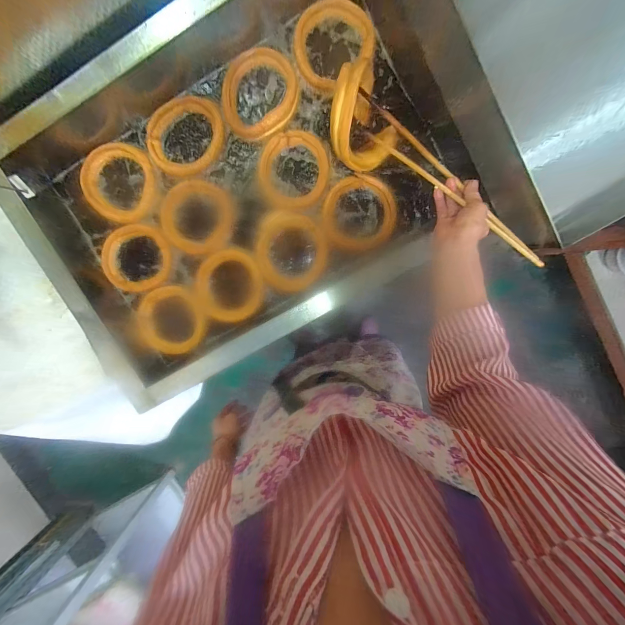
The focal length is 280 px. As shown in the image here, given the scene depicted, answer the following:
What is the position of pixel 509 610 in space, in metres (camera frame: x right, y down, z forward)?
(0.099, 0.151, 0.140)

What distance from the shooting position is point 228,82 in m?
0.543

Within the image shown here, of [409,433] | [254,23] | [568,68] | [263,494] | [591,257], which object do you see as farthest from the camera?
[568,68]

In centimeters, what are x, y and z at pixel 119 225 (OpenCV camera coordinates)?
(-40.7, -18.3, 58.2)

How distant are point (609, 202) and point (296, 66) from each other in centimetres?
61.6

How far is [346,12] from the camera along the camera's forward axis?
0.511 metres

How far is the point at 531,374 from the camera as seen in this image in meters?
1.510

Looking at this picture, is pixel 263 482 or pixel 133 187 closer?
pixel 263 482

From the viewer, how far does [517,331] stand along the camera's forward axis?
1.509m

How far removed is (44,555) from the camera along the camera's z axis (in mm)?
1260

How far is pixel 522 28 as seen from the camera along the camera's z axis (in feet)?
4.268

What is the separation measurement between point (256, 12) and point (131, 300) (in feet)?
2.062

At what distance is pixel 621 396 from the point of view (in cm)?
110.8

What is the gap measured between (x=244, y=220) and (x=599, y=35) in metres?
1.624

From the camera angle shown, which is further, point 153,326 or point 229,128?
point 153,326

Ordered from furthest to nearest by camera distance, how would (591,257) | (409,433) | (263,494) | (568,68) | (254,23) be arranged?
(568,68) > (591,257) > (254,23) > (409,433) > (263,494)

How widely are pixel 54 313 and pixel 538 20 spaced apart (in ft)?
7.027

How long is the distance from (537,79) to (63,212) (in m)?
1.978

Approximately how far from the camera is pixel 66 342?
0.583 m

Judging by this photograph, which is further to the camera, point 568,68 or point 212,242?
point 568,68

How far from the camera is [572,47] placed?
1.165m

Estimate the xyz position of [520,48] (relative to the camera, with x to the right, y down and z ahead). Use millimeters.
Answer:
(1002, -1272, 1331)

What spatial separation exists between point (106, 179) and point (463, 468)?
0.769 meters
